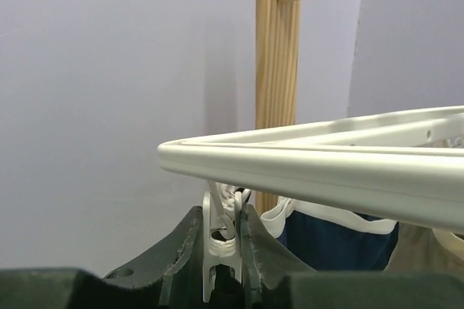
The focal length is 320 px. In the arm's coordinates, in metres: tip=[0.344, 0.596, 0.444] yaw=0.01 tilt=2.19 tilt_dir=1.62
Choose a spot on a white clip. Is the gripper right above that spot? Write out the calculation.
White clip: at (217, 250)
Where the gripper would land: (223, 213)
Gap right in the image ≈ -0.002 m
Gap up in the image ≈ -0.011 m
Image right, in the arm's axes = (cos(yaw), sin(yaw)) = (cos(0.01), sin(0.01)) = (1.000, 0.010)
Image up, in the arm's axes = (-sin(yaw), cos(yaw)) = (-0.010, 1.000)
Move = gap right · image right + gap up · image up = -0.002 · (1.000, 0.010) + (-0.011) · (-0.010, 1.000) = (-0.002, -0.011) m
Goal = tip + move = (0.344, 0.596) + (-0.002, -0.011) = (0.342, 0.585) m
Length of the move = √((-0.002)² + (-0.011)²) = 0.011 m
Lined up (within 0.02 m)? 0.011 < 0.02, so yes
